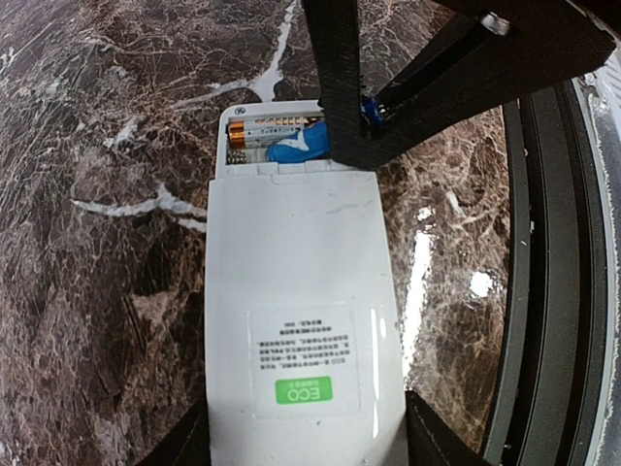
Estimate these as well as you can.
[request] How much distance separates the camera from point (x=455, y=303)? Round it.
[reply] Somewhere near 11cm.
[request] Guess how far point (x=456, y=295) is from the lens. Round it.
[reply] Point (x=456, y=295) sits about 11cm away.
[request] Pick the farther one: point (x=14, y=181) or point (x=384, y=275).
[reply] Point (x=14, y=181) is the more distant one.
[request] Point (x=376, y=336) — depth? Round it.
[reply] The depth is 9cm.
